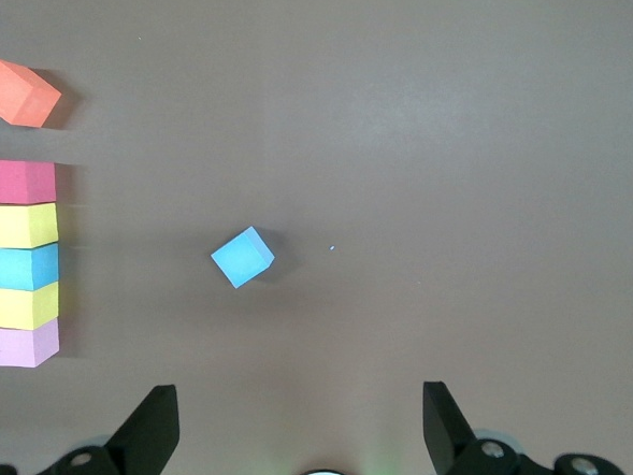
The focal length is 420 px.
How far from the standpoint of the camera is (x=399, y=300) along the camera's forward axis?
650 mm

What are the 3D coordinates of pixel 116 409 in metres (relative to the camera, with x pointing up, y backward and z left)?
(-0.292, -0.706, 0.338)

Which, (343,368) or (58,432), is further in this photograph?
(58,432)

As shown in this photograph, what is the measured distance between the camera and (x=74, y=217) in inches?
25.65

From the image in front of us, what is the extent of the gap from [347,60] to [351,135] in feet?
0.346

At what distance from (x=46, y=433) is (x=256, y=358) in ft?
1.293

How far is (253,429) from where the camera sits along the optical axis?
70.1 centimetres

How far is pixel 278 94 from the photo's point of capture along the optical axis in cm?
60.5

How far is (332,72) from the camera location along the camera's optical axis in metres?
0.596

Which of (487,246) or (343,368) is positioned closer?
(487,246)

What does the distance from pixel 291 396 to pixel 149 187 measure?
0.403 m

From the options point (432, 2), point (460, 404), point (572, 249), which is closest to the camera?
point (432, 2)

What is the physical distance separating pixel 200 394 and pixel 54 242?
0.336 metres

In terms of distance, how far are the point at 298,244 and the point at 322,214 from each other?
6.0 centimetres

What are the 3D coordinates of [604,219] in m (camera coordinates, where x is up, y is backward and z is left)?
(0.027, -0.614, -0.437)

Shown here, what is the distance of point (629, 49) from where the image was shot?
1.875 feet

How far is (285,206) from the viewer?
2.078ft

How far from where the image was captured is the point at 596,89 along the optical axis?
58.3 cm

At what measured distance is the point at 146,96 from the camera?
614mm

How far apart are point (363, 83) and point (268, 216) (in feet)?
0.789

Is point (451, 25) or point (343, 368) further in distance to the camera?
point (343, 368)

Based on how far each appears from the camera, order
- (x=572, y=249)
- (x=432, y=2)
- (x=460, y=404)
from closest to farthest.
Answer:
(x=432, y=2)
(x=572, y=249)
(x=460, y=404)

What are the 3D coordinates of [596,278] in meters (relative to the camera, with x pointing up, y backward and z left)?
(-0.064, -0.630, -0.437)
